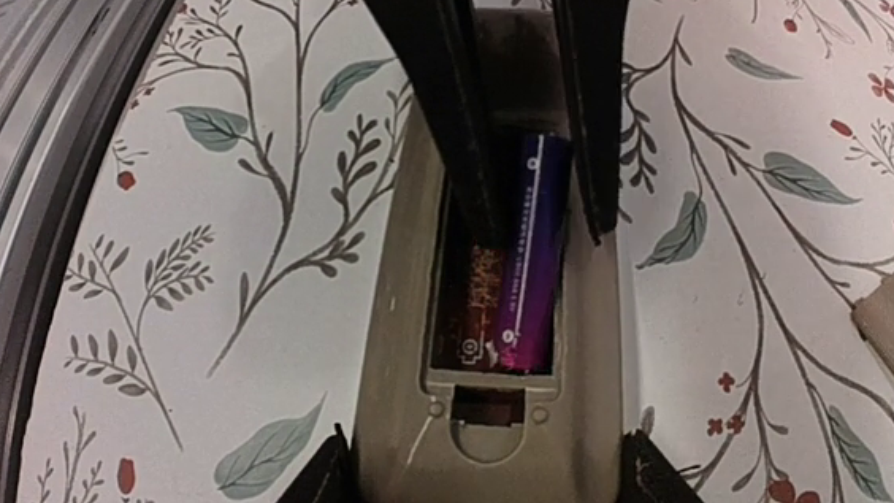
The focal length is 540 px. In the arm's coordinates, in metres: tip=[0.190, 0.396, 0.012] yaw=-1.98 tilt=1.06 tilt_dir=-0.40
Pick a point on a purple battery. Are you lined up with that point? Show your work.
Purple battery: pixel (525, 327)
Where the gripper would land if lowered vertically: (486, 458)
Offset right in the picture ≈ 0.008 m
Offset up in the picture ≈ 0.021 m
Picture right, in the arm's axes = (cos(yaw), sin(yaw)) = (cos(-1.98), sin(-1.98)) = (-0.398, -0.917)
Picture up, in the arm's axes = (-sin(yaw), cos(yaw)) = (0.917, -0.398)
Move = offset right · picture right + offset up · picture up = 0.008 · (-0.398, -0.917) + 0.021 · (0.917, -0.398) = (0.016, -0.016) m
Target = tip + move = (0.190, 0.396) + (0.016, -0.016) = (0.206, 0.380) m
Length of the move = √(0.016² + (-0.016)²) = 0.023 m
Lined up (within 0.02 m)? 0.023 ≥ 0.02, so no
